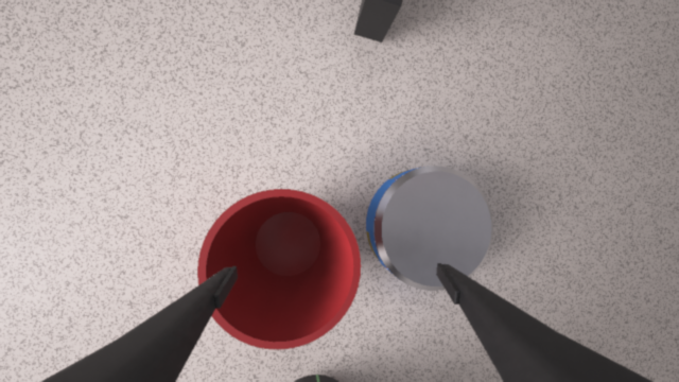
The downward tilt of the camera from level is 83°.
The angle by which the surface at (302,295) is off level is 77°.
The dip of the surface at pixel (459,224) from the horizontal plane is 0°.
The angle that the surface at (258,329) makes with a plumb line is 3°.
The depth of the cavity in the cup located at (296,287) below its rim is 71 millimetres.
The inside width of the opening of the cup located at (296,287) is 71 millimetres.
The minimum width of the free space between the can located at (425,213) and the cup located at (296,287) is 24 millimetres.
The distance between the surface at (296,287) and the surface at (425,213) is 100 millimetres.
